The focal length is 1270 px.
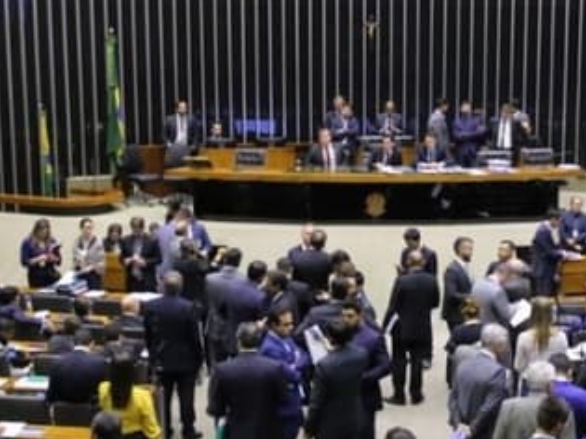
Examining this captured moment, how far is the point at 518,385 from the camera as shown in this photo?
938cm

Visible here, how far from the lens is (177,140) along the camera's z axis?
58.1 feet

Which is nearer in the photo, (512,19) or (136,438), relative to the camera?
(136,438)

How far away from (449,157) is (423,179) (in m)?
1.73

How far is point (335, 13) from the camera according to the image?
66.6 feet

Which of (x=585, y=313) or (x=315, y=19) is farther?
(x=315, y=19)

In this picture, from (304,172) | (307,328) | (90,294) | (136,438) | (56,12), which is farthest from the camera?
(56,12)

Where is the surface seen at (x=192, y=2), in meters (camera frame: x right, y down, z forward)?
(-1.55, -3.37, 20.16)

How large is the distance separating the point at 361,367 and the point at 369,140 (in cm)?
1013

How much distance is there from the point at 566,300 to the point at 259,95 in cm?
916

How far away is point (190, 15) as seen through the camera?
66.2ft

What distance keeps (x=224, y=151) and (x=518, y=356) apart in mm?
10002

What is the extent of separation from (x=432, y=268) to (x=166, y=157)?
7.82m

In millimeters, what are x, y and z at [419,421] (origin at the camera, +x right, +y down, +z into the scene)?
(1036, 1653, 10338)

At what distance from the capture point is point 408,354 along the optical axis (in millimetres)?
11271

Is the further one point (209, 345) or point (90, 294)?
point (90, 294)

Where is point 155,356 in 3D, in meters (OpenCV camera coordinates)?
(-1.01, 1.01, 9.49)

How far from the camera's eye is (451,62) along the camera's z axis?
20371 mm

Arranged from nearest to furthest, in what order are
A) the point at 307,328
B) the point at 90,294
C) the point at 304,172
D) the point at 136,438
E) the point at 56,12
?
the point at 136,438 < the point at 307,328 < the point at 90,294 < the point at 304,172 < the point at 56,12

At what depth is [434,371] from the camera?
12.0 metres

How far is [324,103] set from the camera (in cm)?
2050

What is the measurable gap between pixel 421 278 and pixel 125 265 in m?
4.37

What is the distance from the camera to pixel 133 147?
1848 cm
